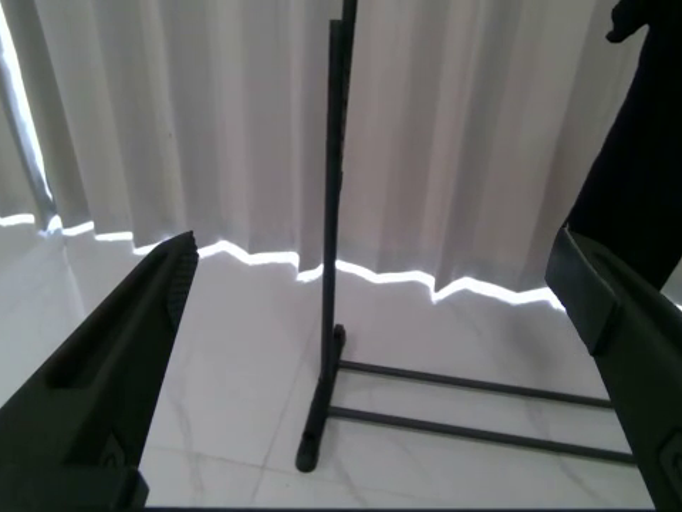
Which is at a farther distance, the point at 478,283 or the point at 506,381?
the point at 478,283

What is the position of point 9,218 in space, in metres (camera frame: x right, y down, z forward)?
(-1.124, -0.128, 1.536)

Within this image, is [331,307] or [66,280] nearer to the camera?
[331,307]

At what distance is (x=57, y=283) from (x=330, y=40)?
3.476 ft

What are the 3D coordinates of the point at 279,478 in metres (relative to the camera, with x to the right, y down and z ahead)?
(-0.109, 0.396, 0.812)

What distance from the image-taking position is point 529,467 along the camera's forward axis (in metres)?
0.870

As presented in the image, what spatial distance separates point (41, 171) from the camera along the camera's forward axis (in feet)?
4.799

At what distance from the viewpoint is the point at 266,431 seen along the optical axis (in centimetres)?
89.5

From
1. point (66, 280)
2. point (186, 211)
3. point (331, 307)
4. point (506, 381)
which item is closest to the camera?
point (331, 307)

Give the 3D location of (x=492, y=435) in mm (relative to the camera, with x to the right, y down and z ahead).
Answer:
(303, 360, 917)

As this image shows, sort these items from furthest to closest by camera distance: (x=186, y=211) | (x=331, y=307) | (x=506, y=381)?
(x=186, y=211) → (x=506, y=381) → (x=331, y=307)

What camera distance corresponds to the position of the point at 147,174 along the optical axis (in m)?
1.445

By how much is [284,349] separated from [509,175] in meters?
0.796

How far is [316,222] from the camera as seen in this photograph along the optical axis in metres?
1.408

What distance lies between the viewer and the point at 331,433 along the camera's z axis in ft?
2.967

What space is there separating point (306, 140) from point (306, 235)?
28.9cm

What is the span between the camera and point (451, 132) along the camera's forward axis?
1.273m

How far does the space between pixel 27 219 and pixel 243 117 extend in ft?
2.794

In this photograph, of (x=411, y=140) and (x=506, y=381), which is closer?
(x=506, y=381)

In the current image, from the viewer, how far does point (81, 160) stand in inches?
55.81

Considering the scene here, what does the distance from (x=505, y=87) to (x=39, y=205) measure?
58.27 inches

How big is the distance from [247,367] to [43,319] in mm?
547

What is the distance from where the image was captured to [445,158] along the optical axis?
1312 mm
